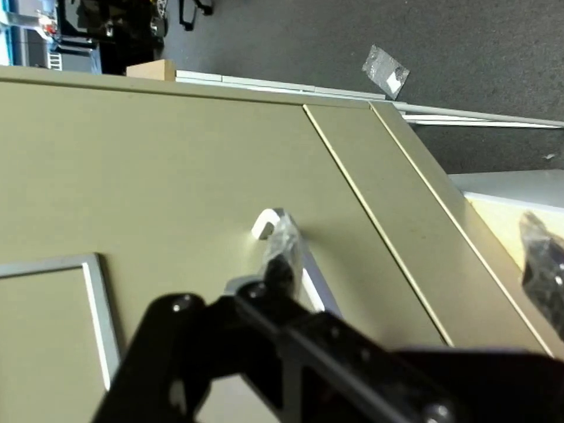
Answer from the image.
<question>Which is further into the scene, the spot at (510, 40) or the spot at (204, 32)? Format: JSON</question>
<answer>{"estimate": "spot at (204, 32)"}</answer>
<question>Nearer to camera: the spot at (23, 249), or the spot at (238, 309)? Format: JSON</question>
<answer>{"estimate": "spot at (238, 309)"}</answer>
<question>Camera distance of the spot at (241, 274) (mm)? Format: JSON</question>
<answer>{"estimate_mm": 244}</answer>
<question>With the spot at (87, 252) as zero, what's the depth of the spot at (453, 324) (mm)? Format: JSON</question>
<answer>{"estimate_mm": 62}</answer>
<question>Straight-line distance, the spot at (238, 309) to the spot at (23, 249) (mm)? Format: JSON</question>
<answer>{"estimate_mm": 145}</answer>
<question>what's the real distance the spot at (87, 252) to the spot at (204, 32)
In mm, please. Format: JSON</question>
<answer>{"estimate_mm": 3370}</answer>
